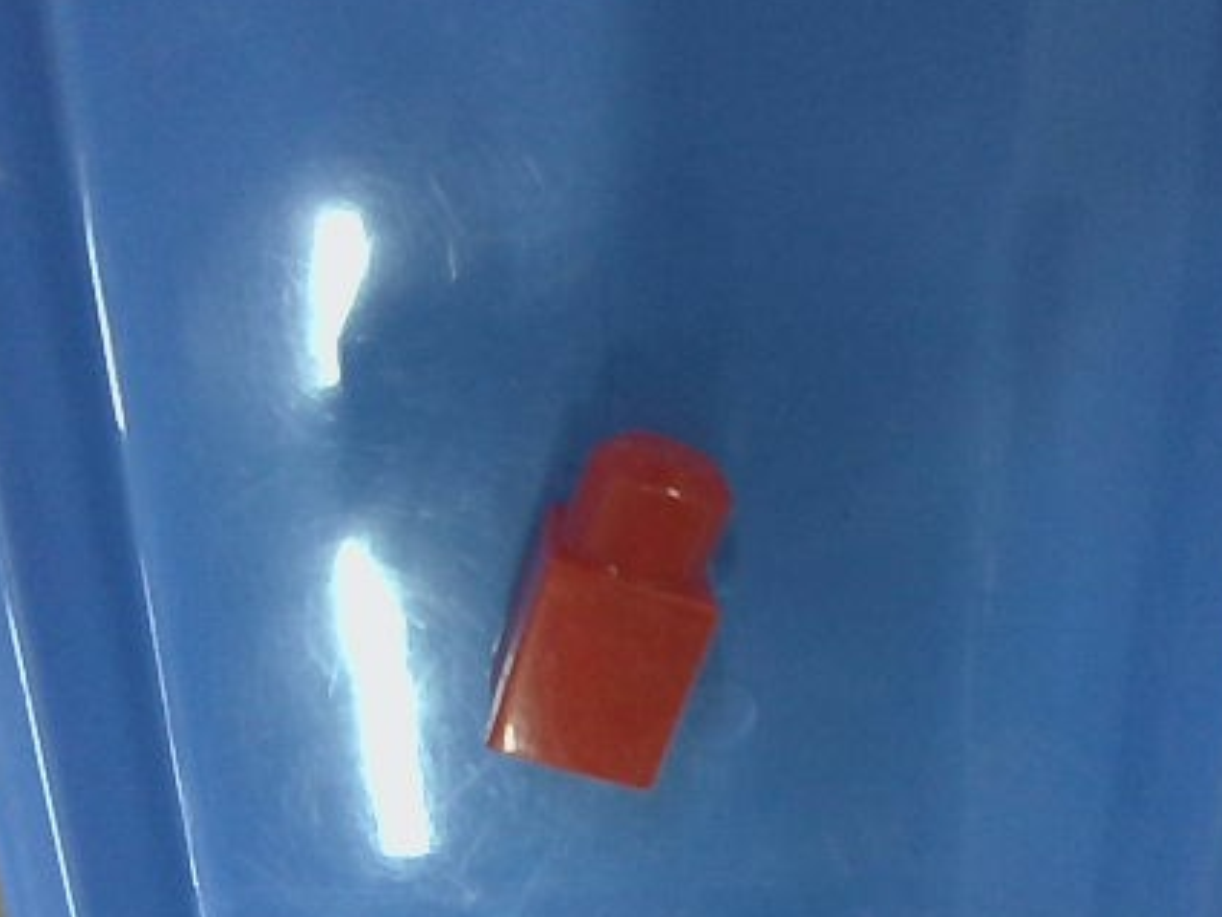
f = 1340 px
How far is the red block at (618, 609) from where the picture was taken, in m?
0.218
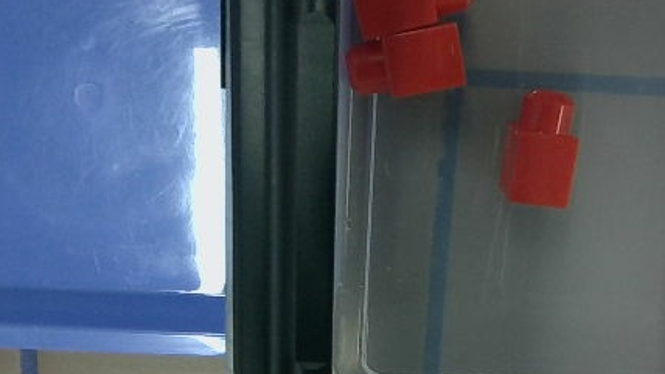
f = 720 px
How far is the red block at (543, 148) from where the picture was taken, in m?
0.346
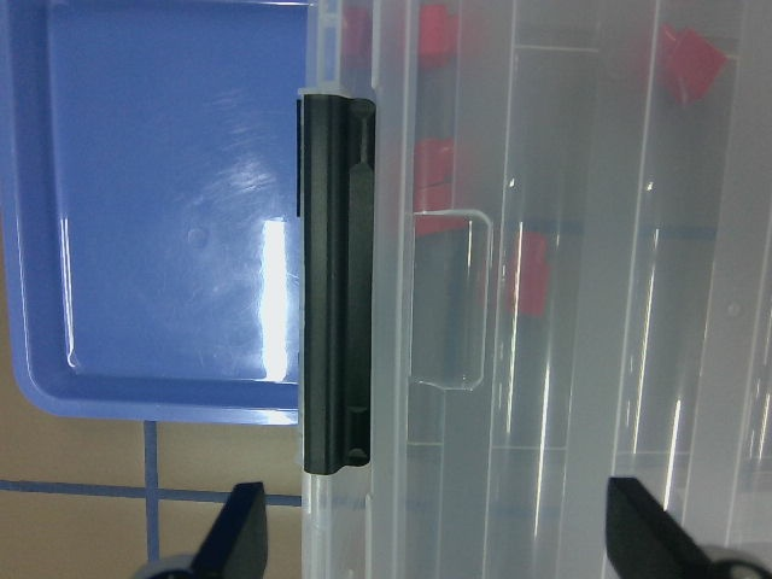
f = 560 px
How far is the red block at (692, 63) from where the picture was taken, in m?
0.383
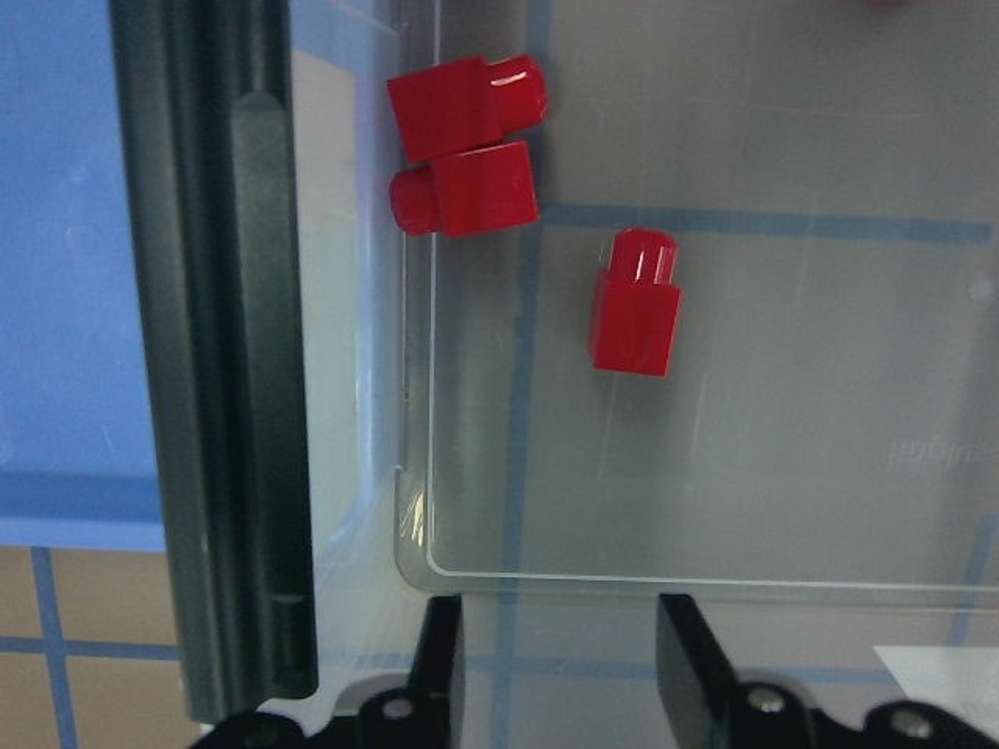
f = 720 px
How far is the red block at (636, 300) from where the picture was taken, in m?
0.278
